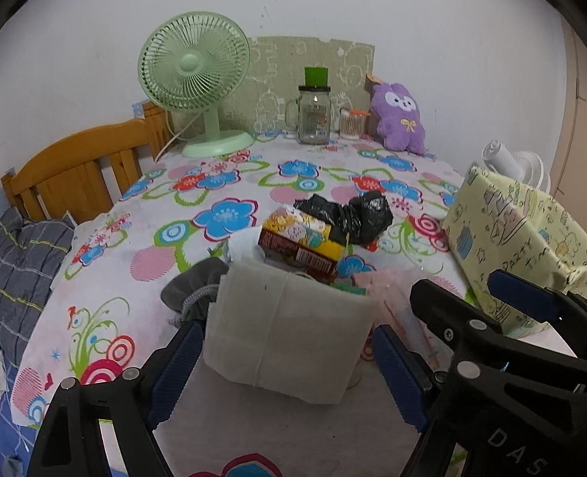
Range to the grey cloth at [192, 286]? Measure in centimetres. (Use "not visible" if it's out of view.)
15.8 centimeters
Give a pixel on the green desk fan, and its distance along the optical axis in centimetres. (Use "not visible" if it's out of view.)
[196, 79], 35.1 centimeters
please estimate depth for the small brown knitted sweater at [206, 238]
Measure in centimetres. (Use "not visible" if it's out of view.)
not visible
